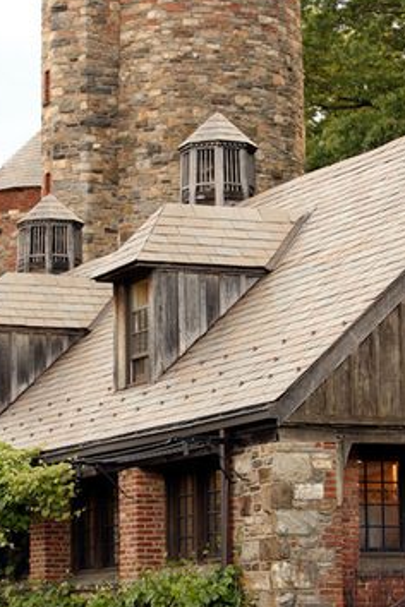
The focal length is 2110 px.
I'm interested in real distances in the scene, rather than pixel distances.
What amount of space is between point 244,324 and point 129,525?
2.73m

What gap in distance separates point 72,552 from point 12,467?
1.65 metres

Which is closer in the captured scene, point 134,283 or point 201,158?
point 134,283

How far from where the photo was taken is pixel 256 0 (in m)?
40.3

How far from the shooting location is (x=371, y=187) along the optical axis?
2641 cm

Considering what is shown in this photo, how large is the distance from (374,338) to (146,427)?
12.1 feet

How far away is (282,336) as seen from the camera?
23203mm

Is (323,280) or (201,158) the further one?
(201,158)

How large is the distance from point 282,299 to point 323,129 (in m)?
21.5

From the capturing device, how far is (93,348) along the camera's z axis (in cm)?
3048

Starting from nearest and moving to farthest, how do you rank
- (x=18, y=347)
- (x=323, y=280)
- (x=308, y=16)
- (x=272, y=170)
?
1. (x=323, y=280)
2. (x=18, y=347)
3. (x=272, y=170)
4. (x=308, y=16)

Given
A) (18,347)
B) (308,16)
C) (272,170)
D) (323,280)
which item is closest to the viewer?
(323,280)

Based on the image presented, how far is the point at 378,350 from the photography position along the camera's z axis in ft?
70.9

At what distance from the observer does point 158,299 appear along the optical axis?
25.8 m

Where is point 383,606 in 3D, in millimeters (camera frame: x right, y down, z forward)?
(1888, 3159, 21886)

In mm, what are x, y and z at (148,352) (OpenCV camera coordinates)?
(-670, 607, 26137)

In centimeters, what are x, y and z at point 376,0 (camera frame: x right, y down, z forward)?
(383, -667, 4640)

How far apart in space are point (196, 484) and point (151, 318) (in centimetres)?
265

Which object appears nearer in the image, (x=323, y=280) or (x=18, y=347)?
(x=323, y=280)

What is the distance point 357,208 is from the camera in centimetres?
2601

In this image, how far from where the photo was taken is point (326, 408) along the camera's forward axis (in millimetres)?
21121

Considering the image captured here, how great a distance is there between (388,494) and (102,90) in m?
18.9

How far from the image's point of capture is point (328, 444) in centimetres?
2113
